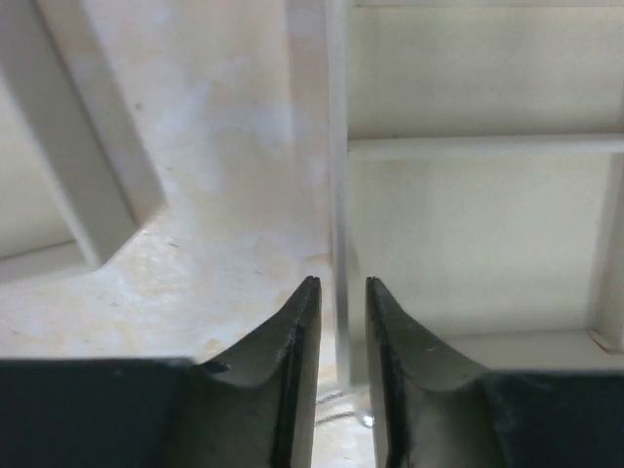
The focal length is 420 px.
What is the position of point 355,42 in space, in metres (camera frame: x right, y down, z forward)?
(0.014, -0.063, 0.137)

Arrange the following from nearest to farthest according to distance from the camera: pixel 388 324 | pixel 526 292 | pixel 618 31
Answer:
pixel 388 324 < pixel 618 31 < pixel 526 292

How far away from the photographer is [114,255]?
162 millimetres

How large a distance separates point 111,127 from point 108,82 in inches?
0.58

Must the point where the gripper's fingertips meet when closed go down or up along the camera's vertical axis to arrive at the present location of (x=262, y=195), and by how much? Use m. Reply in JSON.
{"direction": "up", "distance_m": 0.034}

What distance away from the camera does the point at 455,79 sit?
0.461ft

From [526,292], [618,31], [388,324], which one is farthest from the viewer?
[526,292]

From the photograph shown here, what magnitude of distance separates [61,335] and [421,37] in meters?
0.184

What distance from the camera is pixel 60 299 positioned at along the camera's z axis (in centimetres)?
17.8

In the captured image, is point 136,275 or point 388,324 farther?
point 136,275

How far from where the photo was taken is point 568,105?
14.3 centimetres

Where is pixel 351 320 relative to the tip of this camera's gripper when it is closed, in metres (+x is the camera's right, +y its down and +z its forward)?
(0.006, 0.017, 0.027)

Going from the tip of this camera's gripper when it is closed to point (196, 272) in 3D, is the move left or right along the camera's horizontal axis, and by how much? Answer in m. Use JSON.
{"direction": "left", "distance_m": 0.057}

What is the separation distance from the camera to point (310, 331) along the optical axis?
0.312 feet

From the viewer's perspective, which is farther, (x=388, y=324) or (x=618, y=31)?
(x=618, y=31)

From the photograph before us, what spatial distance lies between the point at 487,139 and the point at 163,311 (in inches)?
5.66

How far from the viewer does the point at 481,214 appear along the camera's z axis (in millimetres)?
159

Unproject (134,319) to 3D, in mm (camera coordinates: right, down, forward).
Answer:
(-74, 36, 181)

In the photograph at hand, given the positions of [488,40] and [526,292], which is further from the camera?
[526,292]

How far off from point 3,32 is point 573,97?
185 mm

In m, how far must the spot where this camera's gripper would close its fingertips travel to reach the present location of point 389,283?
0.029

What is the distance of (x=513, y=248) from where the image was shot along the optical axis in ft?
0.539

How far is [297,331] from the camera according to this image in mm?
96

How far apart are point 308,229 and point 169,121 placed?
0.205 feet

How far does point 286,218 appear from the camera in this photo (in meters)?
0.162

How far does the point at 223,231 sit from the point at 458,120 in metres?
0.096

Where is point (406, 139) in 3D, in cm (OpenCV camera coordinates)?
(3.3, -3.3, 14.7)
